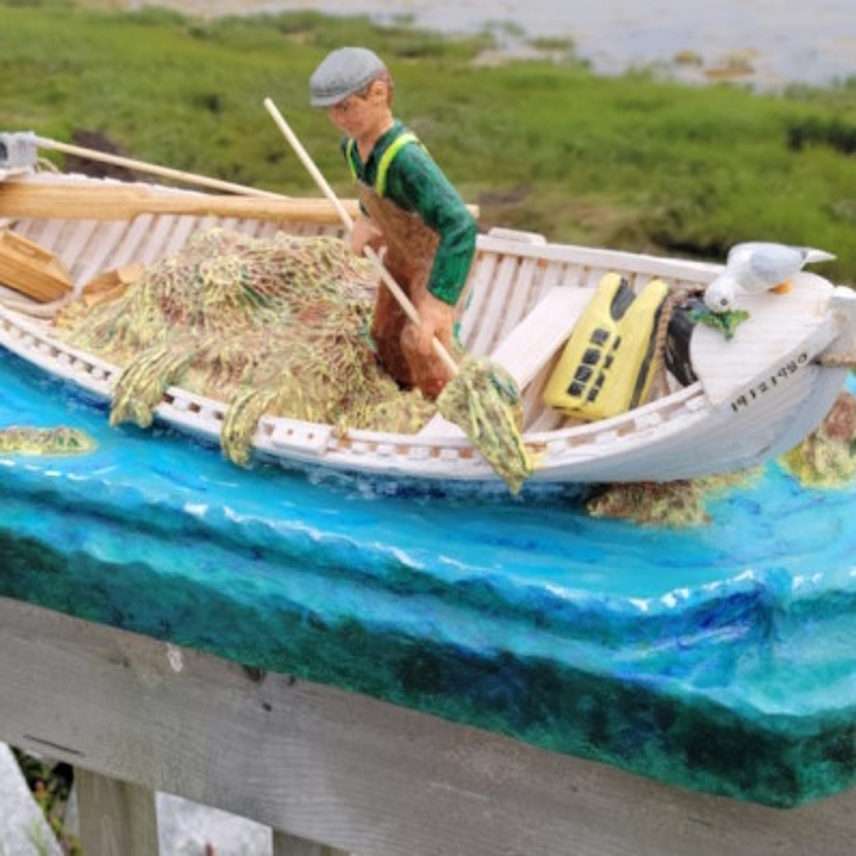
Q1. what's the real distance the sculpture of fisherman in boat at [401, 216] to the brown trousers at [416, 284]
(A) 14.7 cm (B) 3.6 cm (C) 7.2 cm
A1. (B) 3.6 cm

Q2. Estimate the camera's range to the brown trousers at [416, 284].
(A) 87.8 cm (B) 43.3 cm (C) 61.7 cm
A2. (A) 87.8 cm

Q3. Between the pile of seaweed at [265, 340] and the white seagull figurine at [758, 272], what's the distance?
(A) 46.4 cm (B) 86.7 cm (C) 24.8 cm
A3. (C) 24.8 cm

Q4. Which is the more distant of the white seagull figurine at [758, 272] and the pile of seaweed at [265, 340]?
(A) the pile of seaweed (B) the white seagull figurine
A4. (A) the pile of seaweed

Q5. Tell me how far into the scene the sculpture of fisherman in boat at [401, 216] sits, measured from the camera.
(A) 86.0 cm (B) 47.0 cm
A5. (A) 86.0 cm

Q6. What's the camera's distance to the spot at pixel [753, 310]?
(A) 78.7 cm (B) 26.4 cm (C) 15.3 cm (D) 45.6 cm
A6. (A) 78.7 cm

